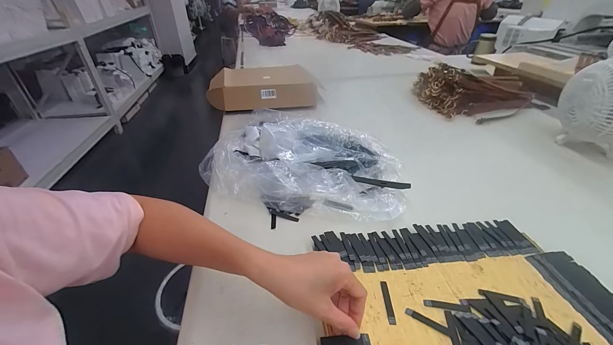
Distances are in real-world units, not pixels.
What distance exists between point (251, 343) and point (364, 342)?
138 millimetres

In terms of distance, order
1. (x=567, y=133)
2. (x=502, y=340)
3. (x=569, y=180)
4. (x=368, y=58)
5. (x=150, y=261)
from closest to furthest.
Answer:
(x=502, y=340) < (x=569, y=180) < (x=567, y=133) < (x=150, y=261) < (x=368, y=58)

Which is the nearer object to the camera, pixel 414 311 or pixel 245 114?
pixel 414 311

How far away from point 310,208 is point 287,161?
112 mm

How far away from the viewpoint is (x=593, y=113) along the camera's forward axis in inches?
26.38

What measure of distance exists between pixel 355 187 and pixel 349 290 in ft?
0.907

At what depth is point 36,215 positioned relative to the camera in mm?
244

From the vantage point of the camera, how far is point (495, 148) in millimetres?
759

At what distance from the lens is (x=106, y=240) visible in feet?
0.976

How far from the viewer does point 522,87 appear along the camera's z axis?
1039mm

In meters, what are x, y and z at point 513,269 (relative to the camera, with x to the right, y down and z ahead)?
(0.322, 0.150, 0.415)

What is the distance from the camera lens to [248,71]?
107.3 cm

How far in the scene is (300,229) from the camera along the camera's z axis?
1.631ft

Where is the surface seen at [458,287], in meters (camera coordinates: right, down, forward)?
(0.222, 0.167, 0.388)

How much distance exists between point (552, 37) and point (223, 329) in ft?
6.721

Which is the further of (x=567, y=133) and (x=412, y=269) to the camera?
(x=567, y=133)

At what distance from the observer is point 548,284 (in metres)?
0.392

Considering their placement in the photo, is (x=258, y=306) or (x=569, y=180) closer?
(x=258, y=306)

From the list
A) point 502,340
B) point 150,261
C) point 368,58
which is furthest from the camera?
point 368,58

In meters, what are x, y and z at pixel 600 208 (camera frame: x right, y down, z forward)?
(0.633, 0.078, 0.574)

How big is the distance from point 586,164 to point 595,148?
82 millimetres

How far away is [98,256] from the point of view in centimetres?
28.8

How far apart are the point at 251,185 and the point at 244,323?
266 mm
